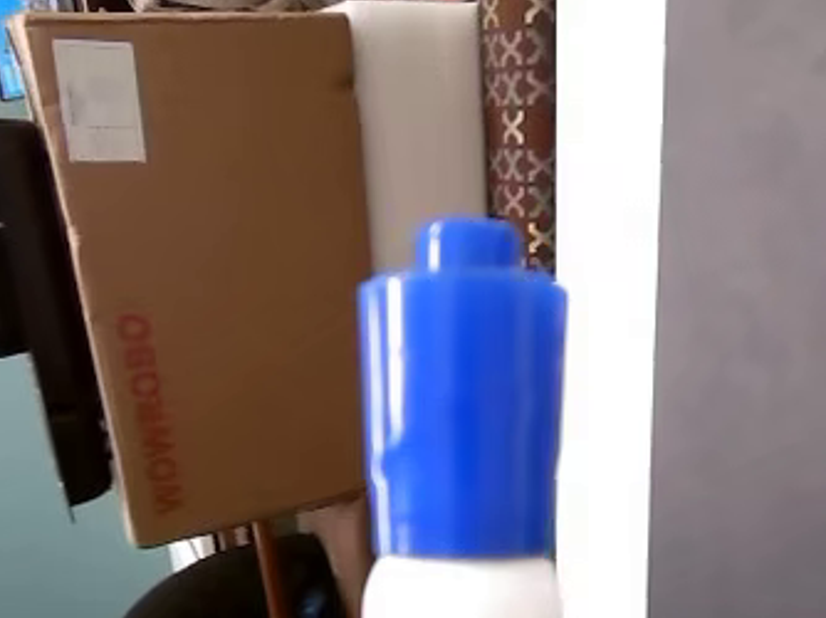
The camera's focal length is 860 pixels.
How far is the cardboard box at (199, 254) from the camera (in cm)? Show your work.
True size ≈ 21.0 cm
Endpoints: (78, 283), (364, 216)
Size in pixels = sqrt((364 - 78)^2 + (283 - 216)^2) = 294 px
Depth = focal length * true size / size in pixels = 860 * 21.0 / 294 = 61.4 cm
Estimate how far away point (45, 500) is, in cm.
297.7
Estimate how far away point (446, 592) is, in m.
0.067
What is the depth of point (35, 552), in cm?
301.7
